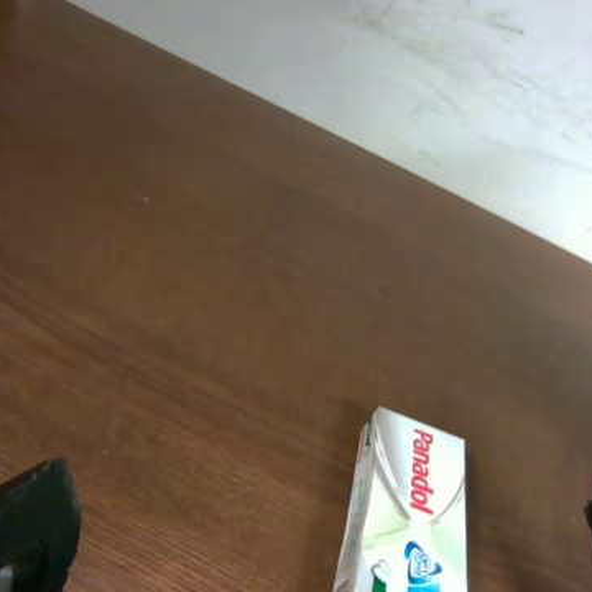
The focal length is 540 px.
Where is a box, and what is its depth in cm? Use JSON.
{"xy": [402, 553], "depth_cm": 22.3}
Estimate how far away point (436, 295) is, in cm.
43.6
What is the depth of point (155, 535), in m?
0.221
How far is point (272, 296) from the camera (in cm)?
36.1
